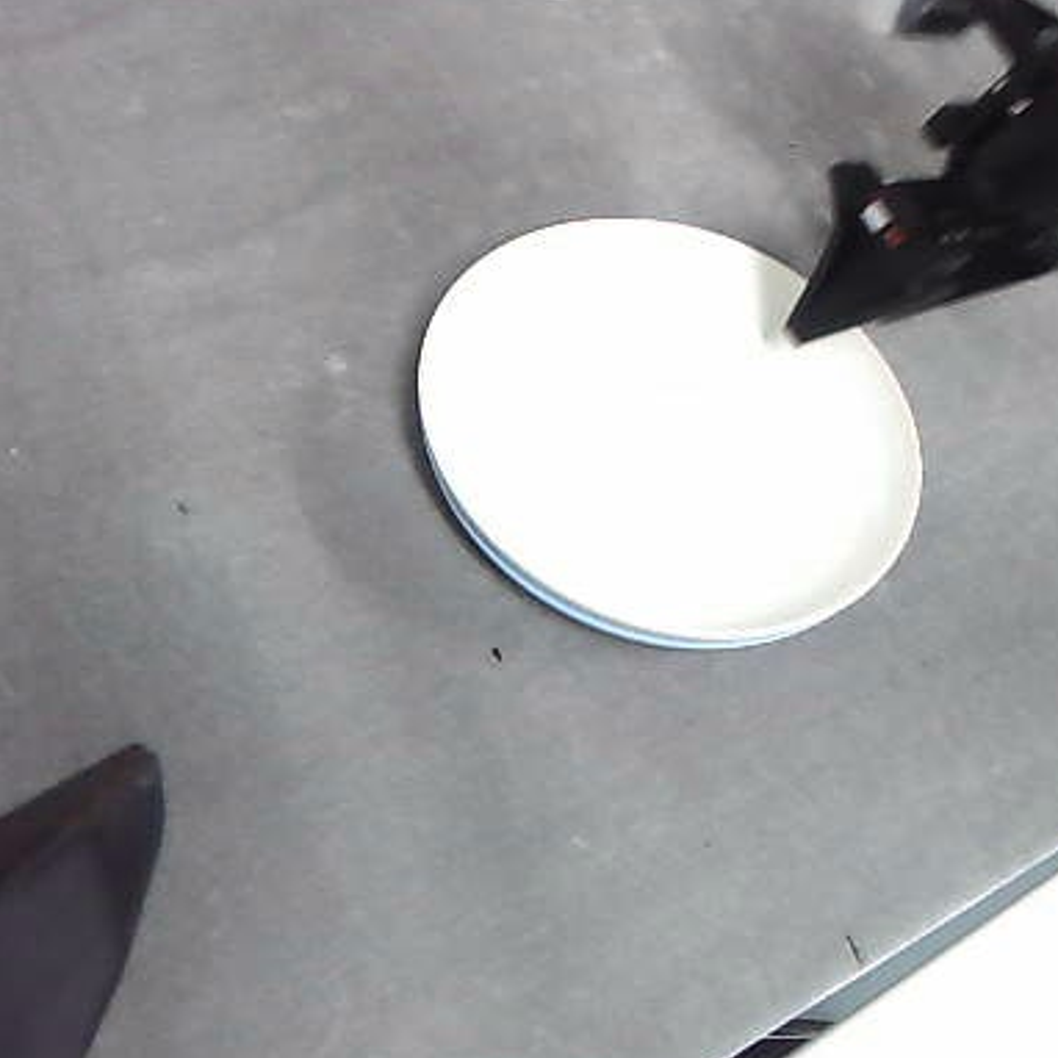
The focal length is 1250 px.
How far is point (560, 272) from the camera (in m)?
0.53
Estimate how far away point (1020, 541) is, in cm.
53.2
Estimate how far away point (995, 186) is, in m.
0.48
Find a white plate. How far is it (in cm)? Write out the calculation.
Position in the image: (688, 477)
Edges: (477, 264), (846, 603)
Span in the image = sqrt((846 - 477)^2 + (603 - 264)^2) = 501 px
Actual span ≈ 20.3 cm
Distance from the camera = focal length * actual span / span in the image = 1250 * 20.3 / 501 = 50.6 cm
